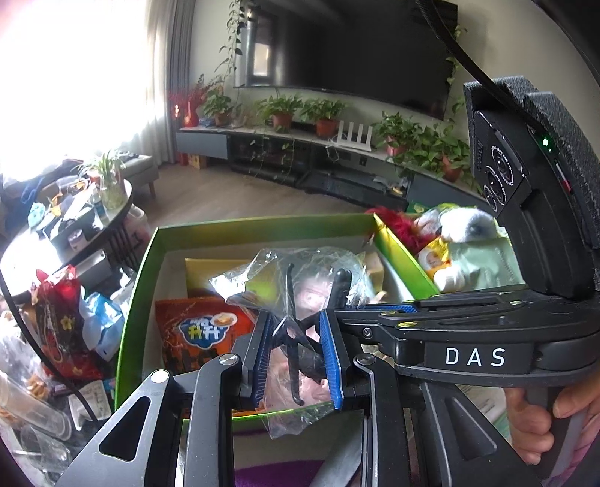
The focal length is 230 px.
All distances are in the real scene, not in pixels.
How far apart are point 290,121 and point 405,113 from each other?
78.8 cm

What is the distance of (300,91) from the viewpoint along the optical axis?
1.370m

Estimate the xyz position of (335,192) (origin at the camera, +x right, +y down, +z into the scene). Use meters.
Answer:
(0.233, -0.402, 1.420)

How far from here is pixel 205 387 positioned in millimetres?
61

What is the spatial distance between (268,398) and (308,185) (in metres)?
1.499

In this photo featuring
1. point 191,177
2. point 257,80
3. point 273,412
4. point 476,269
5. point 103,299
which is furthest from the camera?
point 191,177

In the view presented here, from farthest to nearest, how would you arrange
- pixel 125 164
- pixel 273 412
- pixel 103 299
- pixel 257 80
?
pixel 257 80 > pixel 125 164 > pixel 103 299 > pixel 273 412

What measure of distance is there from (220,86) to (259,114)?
626mm

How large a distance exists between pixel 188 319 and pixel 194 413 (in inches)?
5.91

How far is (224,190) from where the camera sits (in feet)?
5.292

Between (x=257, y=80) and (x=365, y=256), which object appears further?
(x=257, y=80)

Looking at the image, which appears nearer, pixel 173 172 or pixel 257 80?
pixel 257 80

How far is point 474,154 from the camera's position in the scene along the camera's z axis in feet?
0.325

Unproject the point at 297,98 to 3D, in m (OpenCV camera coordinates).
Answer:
(-0.006, -1.091, 1.336)

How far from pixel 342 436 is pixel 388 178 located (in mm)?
1621

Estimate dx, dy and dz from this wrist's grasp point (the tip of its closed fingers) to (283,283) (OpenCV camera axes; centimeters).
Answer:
(-0.9, -1.8, 1.0)

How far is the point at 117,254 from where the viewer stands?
60.4 cm

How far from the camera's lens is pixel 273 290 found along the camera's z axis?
0.138 meters

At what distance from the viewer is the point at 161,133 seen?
5.942ft

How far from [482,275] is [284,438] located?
0.820 feet

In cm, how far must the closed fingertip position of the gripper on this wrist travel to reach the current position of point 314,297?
1.6

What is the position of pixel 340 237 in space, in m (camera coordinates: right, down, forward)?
(0.053, -0.023, 0.292)

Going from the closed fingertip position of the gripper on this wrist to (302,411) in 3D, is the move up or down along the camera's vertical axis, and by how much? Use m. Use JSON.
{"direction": "down", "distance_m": 0.058}

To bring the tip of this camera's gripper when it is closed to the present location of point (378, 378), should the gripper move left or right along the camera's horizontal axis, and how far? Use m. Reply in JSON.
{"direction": "right", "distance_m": 0.027}

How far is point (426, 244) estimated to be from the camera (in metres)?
0.259

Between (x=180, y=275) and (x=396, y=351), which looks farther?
(x=180, y=275)

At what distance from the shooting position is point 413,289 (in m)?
0.224
